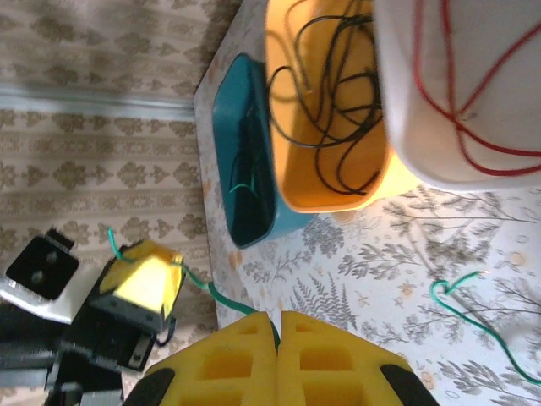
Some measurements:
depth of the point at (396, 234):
0.298 metres
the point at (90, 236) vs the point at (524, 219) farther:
the point at (90, 236)
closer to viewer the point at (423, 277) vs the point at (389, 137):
the point at (389, 137)
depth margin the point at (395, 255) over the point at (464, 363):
0.054 metres
